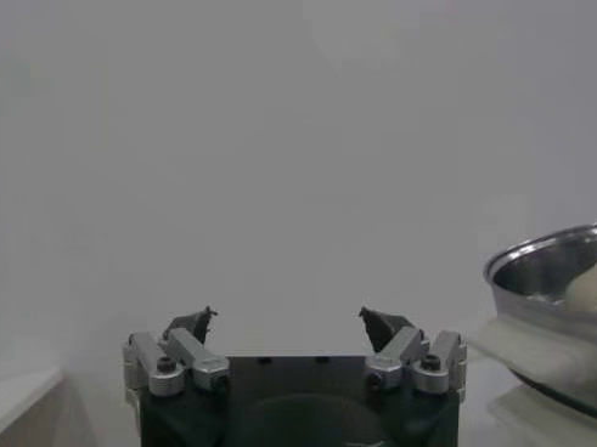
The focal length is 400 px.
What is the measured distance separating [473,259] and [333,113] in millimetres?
316

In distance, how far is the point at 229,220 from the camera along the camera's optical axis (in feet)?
2.01

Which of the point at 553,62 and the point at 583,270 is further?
the point at 553,62

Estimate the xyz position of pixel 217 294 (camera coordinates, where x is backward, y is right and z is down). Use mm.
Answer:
(-627, -130, 113)

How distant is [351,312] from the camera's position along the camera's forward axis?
647 mm

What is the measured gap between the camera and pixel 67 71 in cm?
56.9

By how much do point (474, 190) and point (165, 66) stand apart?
503mm

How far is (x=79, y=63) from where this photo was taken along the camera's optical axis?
569 millimetres

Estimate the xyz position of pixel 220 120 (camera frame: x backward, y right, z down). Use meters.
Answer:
(-0.593, -0.118, -0.154)

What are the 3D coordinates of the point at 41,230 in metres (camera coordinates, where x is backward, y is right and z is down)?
(-0.594, -0.403, 0.010)

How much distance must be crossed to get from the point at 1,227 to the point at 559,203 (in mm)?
871

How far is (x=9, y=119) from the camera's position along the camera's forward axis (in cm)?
57.1

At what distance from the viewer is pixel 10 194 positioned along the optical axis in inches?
23.01

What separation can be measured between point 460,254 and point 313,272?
232 mm

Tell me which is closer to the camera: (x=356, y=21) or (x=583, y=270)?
(x=583, y=270)

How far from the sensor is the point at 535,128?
62.7 centimetres

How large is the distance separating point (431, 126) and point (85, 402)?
27.90 inches

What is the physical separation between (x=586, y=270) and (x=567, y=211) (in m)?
0.26

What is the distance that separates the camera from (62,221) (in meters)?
0.59

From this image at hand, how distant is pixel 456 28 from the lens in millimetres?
602

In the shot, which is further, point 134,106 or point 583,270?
point 134,106
